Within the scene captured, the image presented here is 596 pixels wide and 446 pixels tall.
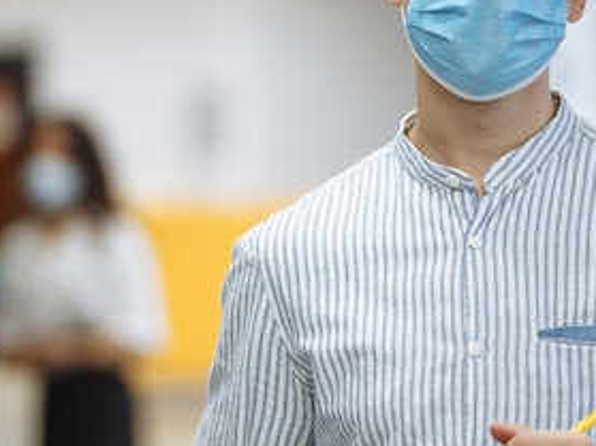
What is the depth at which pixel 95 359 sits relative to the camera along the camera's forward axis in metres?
5.01

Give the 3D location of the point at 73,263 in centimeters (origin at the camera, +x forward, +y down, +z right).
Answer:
(513, 12, -64)

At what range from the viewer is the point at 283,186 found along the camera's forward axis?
15226 mm

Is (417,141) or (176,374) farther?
(176,374)

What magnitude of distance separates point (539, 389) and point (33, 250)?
12.0ft

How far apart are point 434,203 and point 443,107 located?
0.32 ft

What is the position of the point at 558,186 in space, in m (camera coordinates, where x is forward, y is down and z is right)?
(1.74, -0.04, 0.25)

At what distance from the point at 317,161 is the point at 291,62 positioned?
2.79 ft

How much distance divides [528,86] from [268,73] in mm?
13356

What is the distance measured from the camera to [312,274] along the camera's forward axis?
69.2 inches

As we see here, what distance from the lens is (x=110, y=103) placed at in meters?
16.7

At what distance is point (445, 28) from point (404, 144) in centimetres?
15

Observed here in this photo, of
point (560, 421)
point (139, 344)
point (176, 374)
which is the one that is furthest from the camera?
point (176, 374)

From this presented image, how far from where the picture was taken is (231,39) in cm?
1631

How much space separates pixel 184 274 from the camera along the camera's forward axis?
1279 cm

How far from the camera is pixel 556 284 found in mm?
1701

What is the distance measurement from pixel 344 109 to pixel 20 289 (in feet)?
32.0

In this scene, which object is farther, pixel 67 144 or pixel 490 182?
pixel 67 144

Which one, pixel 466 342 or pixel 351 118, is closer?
pixel 466 342

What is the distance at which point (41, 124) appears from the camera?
5314 mm

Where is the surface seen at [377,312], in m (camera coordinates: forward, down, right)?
(1.73, 0.09, 0.08)

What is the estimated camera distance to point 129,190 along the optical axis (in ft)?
49.8

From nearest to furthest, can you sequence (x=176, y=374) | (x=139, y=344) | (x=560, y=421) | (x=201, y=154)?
(x=560, y=421)
(x=139, y=344)
(x=176, y=374)
(x=201, y=154)
